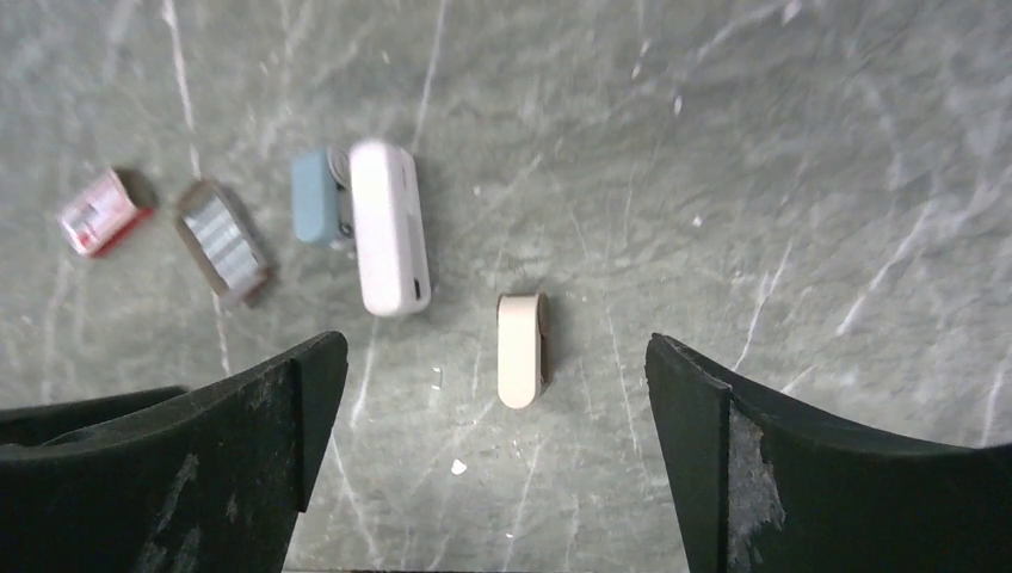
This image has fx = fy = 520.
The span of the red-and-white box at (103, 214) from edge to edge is 4.3 cm.
